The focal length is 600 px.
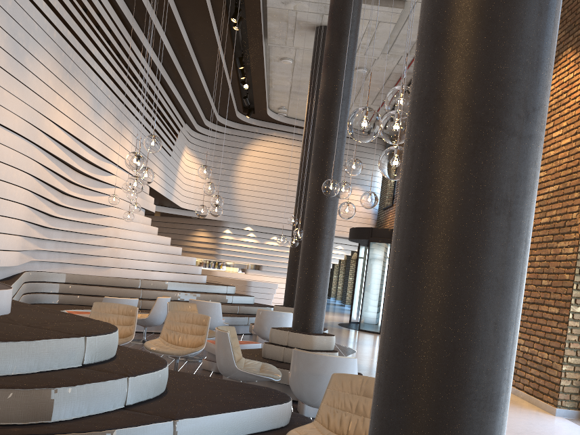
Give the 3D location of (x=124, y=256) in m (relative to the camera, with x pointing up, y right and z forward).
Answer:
(-0.73, -3.05, 10.98)

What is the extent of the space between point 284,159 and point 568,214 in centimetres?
1258

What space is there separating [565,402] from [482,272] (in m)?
6.67

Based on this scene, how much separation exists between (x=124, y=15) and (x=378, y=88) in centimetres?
715

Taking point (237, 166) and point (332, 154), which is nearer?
point (332, 154)

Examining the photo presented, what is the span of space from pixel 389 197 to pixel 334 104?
1415 cm

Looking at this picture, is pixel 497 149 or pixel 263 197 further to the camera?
pixel 263 197

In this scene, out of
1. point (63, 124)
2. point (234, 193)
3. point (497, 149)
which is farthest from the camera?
point (234, 193)

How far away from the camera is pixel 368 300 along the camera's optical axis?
15.7 metres

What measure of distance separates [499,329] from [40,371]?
241 cm

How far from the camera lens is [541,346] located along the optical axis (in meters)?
7.79

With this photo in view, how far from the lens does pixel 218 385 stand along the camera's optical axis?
403 cm

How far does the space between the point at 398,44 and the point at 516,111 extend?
37.6 ft

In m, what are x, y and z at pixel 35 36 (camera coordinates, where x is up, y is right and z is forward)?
(1.98, -2.80, 6.82)

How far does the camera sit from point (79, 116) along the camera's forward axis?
8.43m

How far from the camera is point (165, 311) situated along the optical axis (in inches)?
363

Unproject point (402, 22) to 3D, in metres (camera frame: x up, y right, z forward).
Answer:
(3.53, 2.05, 11.47)

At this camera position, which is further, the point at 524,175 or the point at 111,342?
the point at 111,342

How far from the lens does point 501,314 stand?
5.04 feet

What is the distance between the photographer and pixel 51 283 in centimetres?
989

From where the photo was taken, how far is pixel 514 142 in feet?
5.13

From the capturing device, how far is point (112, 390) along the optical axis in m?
3.04

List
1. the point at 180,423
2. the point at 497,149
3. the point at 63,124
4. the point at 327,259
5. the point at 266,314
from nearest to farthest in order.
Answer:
1. the point at 497,149
2. the point at 180,423
3. the point at 327,259
4. the point at 63,124
5. the point at 266,314
